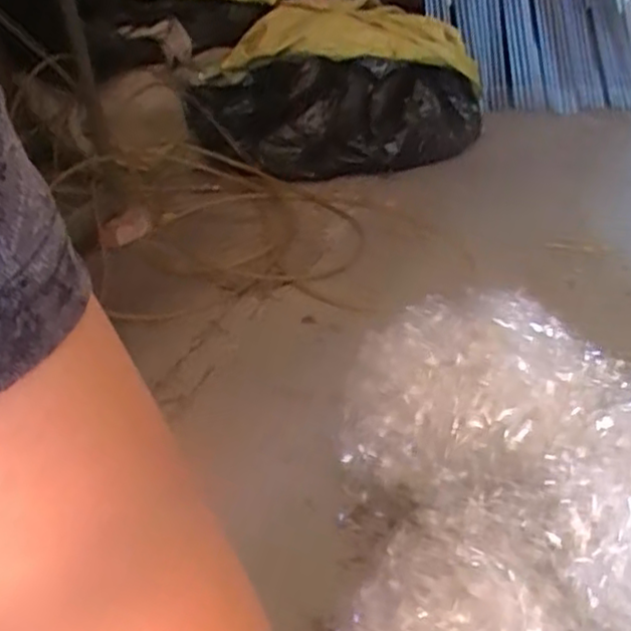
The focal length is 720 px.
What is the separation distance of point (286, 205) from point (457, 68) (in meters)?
0.53

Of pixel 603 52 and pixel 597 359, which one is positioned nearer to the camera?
pixel 597 359

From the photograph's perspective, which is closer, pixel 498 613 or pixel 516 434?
pixel 498 613

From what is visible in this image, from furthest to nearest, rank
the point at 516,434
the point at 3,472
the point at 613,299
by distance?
the point at 613,299 > the point at 516,434 > the point at 3,472

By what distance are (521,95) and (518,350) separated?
65.29 inches

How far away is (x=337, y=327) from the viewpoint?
1.23 m

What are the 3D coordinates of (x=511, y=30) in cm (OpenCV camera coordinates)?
(54.7, -79.2, 202.1)

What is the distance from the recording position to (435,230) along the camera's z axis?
5.118 ft

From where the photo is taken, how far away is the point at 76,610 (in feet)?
0.49

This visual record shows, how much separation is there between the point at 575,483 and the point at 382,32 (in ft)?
4.07

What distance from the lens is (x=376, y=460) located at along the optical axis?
83.6cm

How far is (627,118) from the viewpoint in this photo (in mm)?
2129

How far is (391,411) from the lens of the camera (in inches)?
32.85

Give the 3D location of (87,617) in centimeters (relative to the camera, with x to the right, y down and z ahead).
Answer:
(-4.8, 6.4, 15.0)

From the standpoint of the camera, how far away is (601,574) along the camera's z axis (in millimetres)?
613

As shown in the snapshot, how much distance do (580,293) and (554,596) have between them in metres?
0.81

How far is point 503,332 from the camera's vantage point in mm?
835

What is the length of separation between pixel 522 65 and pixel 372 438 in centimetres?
168.2

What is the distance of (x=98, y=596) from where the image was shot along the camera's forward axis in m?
0.15

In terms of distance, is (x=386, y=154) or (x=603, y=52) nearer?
(x=386, y=154)

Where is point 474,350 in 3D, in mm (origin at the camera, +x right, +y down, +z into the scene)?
(178, 39, 803)

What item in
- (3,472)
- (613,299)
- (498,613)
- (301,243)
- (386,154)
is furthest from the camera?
(386,154)

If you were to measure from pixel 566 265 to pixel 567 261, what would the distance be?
0.120 feet
